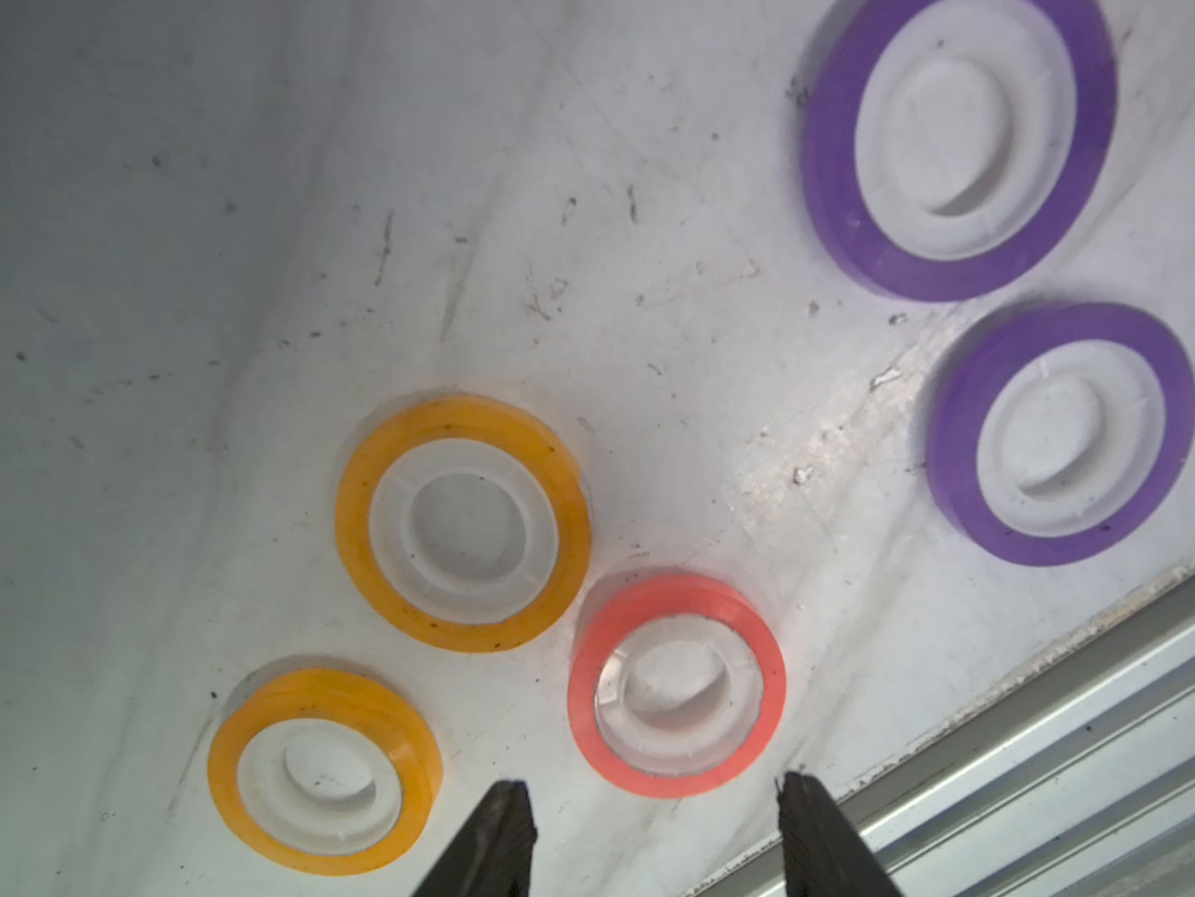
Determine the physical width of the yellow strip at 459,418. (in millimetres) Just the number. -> 55
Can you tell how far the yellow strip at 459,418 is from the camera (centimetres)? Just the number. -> 11
